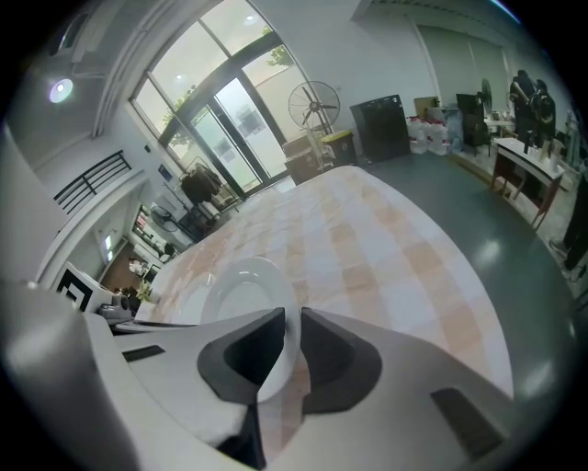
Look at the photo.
What's the spatial distance between the spot at pixel (x=273, y=247) and the spot at pixel (x=319, y=254)?
(A) 345 mm
(B) 90 mm
(C) 46 mm
(D) 176 mm
Answer: (B) 90 mm
Estimate how far the spot at pixel (x=335, y=266) lies from the spot at pixel (x=349, y=143) in the physical scene.
(A) 1132 mm
(B) 2206 mm
(C) 581 mm
Answer: (B) 2206 mm
Depth to the spot at pixel (x=349, y=143), please.
(A) 1694 mm
(B) 3445 mm
Answer: (A) 1694 mm
Can you tell how far the spot at pixel (x=358, y=286) is from the camera?
(A) 39 mm
(B) 68 mm
(C) 119 mm
Answer: (C) 119 mm
The spot at pixel (x=358, y=286) from the spot at pixel (x=240, y=309), distance?
(A) 79 mm
(B) 123 mm
Answer: (B) 123 mm
Could you estimate how far the spot at pixel (x=244, y=245) is from the camera?
(A) 287 mm
(B) 420 mm
Answer: (A) 287 mm
